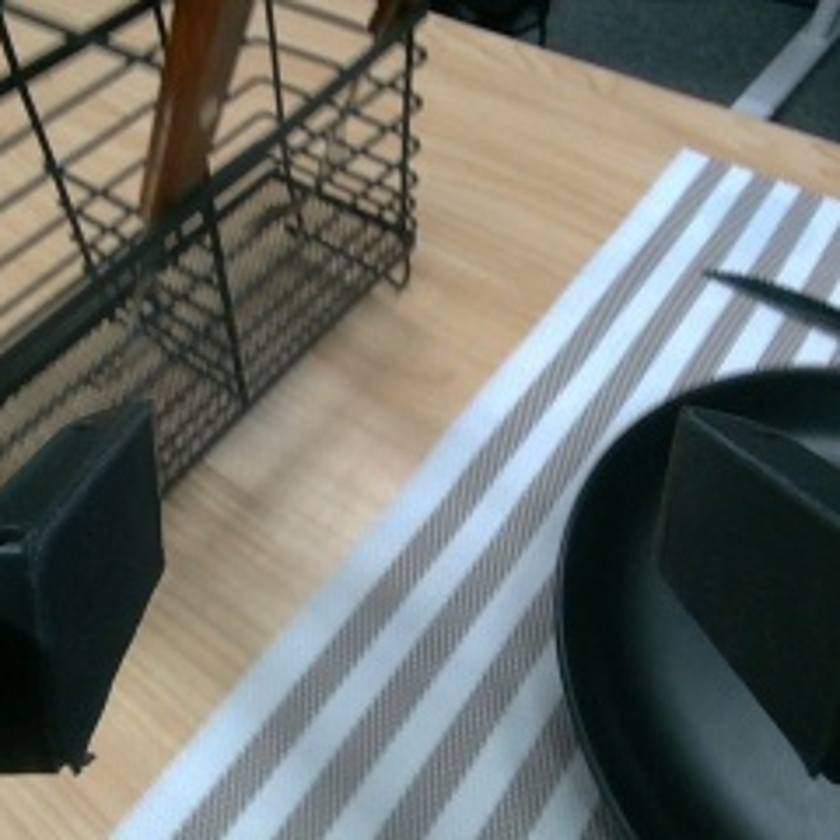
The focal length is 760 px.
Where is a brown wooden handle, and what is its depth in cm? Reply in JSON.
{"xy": [190, 96], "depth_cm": 15.5}
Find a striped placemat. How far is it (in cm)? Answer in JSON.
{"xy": [390, 733], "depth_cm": 23.1}
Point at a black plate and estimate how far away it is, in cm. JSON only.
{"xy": [698, 771], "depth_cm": 21.6}
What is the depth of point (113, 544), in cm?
8.5
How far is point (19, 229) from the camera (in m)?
0.38
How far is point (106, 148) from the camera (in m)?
0.42
